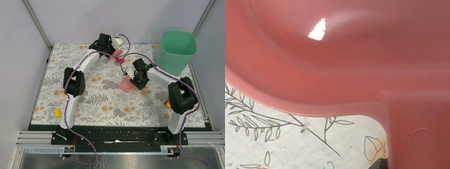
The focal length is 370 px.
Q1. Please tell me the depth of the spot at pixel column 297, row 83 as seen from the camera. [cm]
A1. 12.9

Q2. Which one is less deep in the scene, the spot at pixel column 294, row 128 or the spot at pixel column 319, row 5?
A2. spot at pixel column 319, row 5

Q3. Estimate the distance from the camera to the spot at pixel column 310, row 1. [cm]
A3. 14.0

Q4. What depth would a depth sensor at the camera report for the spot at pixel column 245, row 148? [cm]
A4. 19.3

